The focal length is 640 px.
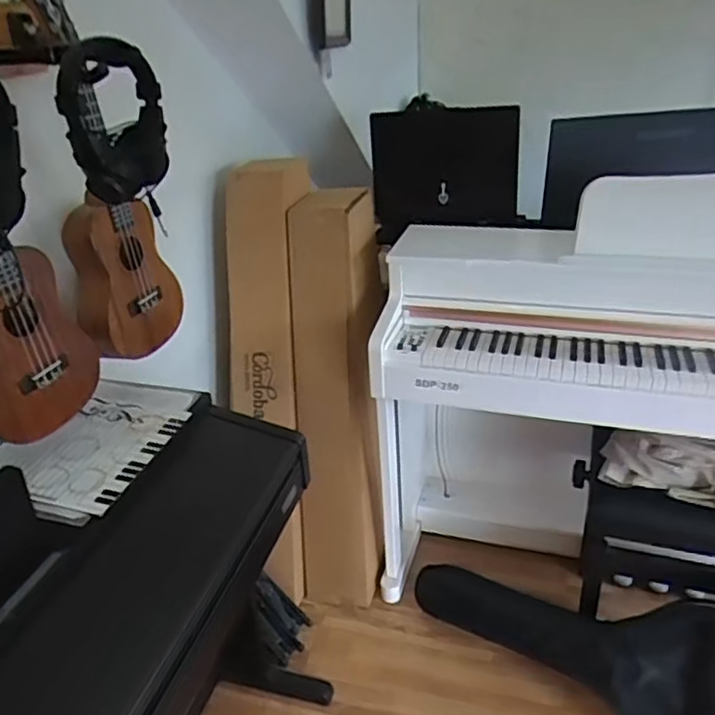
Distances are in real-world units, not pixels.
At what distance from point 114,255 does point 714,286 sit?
1102 millimetres

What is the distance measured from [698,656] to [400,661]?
66.0 centimetres

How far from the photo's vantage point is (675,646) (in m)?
1.205

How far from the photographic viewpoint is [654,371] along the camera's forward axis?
1213 millimetres

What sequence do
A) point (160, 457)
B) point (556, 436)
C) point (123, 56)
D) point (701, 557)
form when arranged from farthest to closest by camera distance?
1. point (556, 436)
2. point (701, 557)
3. point (160, 457)
4. point (123, 56)

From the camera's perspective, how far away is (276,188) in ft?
4.855

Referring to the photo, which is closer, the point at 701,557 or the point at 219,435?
the point at 219,435

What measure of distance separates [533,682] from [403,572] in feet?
1.341

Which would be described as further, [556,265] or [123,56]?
[556,265]

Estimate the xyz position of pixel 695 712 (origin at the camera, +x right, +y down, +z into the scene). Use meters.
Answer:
(0.622, 0.655, 1.182)

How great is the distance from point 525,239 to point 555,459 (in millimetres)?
606

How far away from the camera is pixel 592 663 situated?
4.137ft

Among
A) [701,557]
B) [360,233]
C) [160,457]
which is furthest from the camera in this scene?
[360,233]

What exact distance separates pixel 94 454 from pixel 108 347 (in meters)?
0.203

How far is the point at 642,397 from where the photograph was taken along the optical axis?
1.198m

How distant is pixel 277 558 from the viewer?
5.443ft

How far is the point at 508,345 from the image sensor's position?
139.7 centimetres

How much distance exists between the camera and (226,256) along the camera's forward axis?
154.9 centimetres

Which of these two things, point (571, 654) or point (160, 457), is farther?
point (571, 654)

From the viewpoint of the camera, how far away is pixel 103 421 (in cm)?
106.3

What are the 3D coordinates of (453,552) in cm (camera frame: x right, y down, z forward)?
(27.1, 55.1, 181.0)

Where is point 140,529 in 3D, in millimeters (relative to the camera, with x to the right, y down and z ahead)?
(-312, 247, 922)

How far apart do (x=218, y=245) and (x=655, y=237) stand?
0.979 meters
